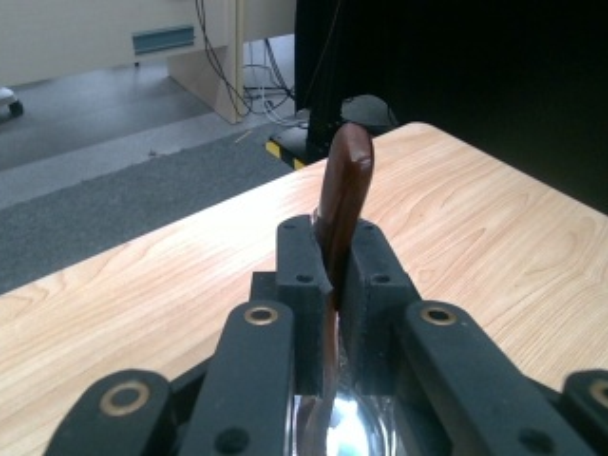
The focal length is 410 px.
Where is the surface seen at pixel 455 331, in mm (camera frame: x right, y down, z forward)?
(25, 17, 69)

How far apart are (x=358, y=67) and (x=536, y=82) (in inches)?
23.06

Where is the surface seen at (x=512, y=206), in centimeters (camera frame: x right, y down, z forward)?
(22.5, -2.4, 45.7)

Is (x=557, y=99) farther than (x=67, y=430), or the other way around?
(x=557, y=99)

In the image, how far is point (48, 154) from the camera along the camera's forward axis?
1.39 meters

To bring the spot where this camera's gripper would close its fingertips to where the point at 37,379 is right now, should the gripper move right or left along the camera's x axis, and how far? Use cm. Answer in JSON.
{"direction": "left", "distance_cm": 17.9}

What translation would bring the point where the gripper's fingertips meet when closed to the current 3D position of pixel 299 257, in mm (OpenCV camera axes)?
(-6, 0, -25)

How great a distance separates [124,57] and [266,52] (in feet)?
2.13

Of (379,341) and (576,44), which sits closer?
(379,341)

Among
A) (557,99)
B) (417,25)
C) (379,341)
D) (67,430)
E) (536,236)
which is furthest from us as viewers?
(417,25)

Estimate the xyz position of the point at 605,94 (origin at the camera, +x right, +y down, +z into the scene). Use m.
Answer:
(0.735, -0.328, 1.037)

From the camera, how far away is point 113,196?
1.26m

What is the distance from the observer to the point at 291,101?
1857mm

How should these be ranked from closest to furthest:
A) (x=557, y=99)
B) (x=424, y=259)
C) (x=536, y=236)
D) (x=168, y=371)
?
(x=168, y=371) → (x=424, y=259) → (x=536, y=236) → (x=557, y=99)

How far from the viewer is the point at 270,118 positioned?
173.8 centimetres

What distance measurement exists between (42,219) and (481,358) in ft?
4.45

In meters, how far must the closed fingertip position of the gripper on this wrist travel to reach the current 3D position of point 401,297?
0.04

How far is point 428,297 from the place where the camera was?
1.151 feet

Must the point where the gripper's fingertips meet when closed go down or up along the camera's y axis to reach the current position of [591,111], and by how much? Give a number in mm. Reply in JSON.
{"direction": "up", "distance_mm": 303}

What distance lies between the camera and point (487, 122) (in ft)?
4.26

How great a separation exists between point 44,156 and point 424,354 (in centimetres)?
162.9

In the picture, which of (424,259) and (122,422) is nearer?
(122,422)

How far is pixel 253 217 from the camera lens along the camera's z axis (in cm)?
39.8

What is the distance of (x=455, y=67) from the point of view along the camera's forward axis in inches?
51.41

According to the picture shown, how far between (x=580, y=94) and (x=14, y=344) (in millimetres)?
1281

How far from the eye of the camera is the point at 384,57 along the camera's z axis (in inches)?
59.09

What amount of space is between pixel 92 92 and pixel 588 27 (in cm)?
177.5
